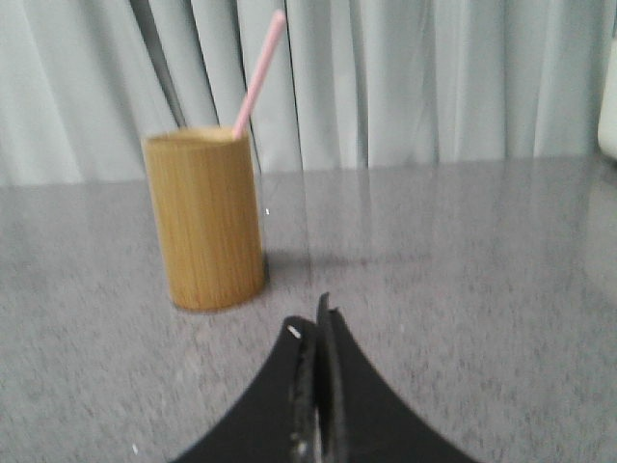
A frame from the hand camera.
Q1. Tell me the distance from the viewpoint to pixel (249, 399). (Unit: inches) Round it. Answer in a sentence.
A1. Along the camera's viewing axis, pixel (249, 399) is 3 inches out.

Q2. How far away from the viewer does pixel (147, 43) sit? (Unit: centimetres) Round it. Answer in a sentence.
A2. Pixel (147, 43) appears at a camera distance of 73 centimetres.

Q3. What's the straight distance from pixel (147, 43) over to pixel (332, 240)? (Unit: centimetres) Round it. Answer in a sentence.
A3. From pixel (147, 43) to pixel (332, 240) it is 46 centimetres.

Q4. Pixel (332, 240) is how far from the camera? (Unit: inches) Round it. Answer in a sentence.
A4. Pixel (332, 240) is at a depth of 20 inches.

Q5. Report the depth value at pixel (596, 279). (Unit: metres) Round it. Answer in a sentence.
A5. Pixel (596, 279) appears at a camera distance of 0.38 metres.

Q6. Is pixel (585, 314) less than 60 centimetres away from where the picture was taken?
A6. Yes.

